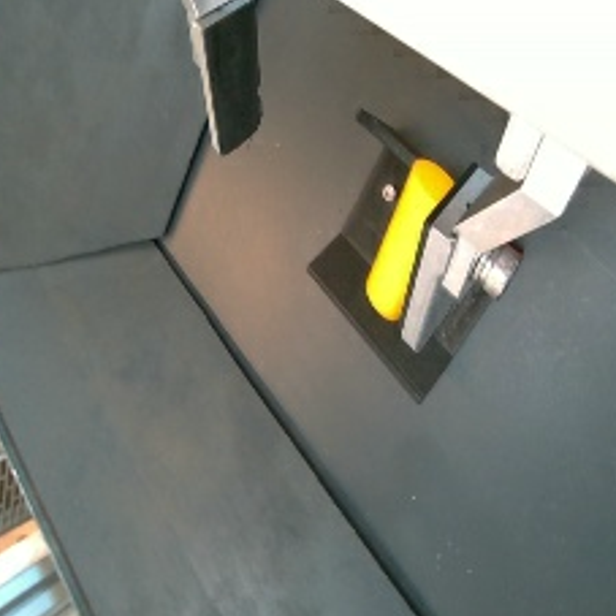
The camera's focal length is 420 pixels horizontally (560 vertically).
As the crow flies, the surface at (497, 123) to the surface at (36, 147) is 0.425 meters.
As the crow flies, the surface at (587, 329) to the surface at (156, 169) is 0.396 meters.
As the crow flies, the surface at (446, 275) to the surface at (351, 440) is 0.294 meters.
The range from the camera to the surface at (351, 440) is 0.383 meters.
The surface at (446, 275) is at a depth of 0.106 meters.
